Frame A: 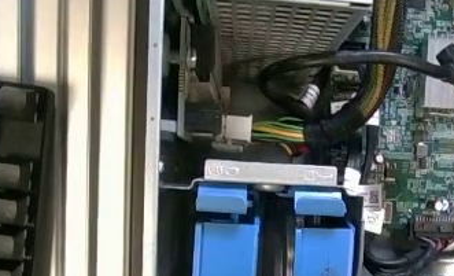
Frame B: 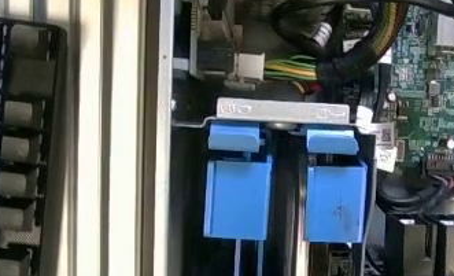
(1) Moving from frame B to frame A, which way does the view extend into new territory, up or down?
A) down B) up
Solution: B
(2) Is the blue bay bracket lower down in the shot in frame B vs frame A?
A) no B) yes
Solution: A
